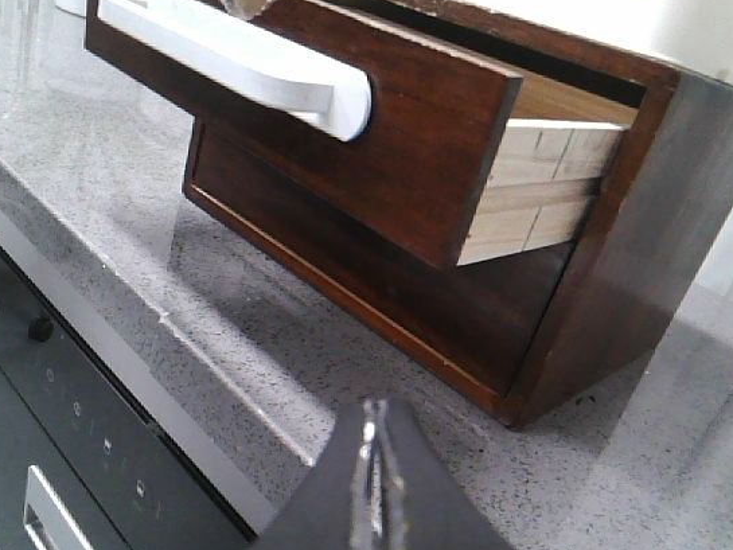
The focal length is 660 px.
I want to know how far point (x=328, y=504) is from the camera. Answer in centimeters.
8.1
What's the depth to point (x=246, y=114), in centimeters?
33.6
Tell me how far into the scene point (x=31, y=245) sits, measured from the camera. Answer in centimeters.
51.6
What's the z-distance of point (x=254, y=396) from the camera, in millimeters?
348
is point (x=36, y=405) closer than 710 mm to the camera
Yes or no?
yes
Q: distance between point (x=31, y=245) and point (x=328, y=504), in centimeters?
50.6
